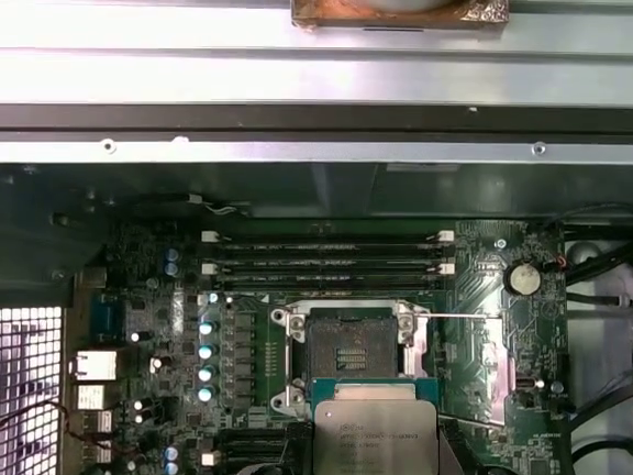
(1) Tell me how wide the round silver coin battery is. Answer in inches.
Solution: 0.9 inches.
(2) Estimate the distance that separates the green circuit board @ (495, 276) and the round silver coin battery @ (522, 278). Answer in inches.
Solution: 0.7 inches.
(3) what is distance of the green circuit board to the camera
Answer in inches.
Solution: 11.3 inches.
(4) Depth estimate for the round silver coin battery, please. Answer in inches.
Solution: 11.1 inches.
